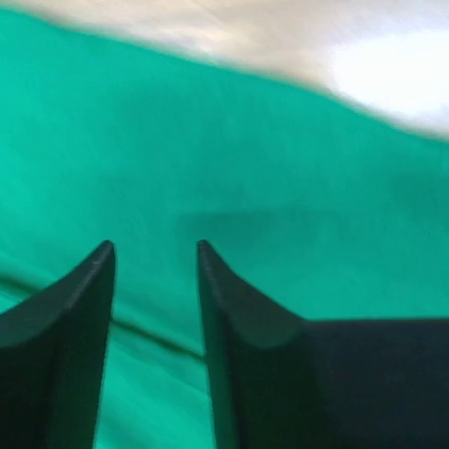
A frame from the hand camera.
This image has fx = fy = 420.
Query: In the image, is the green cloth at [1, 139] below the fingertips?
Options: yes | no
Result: no
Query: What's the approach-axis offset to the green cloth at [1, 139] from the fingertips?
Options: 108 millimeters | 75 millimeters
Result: 75 millimeters
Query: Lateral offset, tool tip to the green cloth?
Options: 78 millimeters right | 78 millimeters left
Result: 78 millimeters left
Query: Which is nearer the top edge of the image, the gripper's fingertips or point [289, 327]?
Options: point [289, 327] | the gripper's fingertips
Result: the gripper's fingertips
